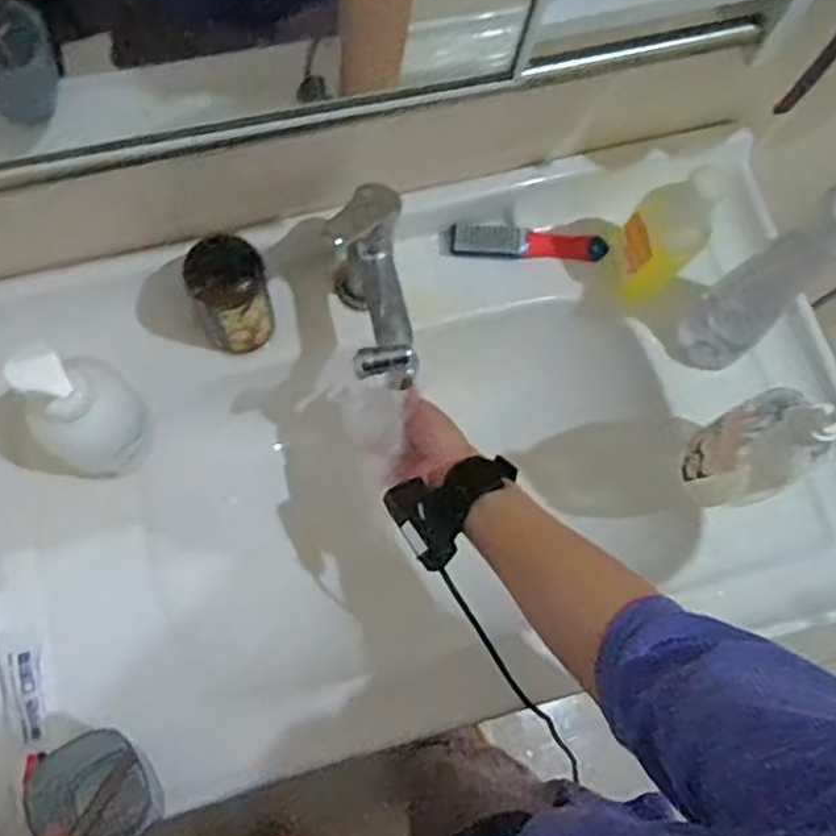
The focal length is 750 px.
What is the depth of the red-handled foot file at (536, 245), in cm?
74.8
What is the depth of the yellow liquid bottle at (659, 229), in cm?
66.3
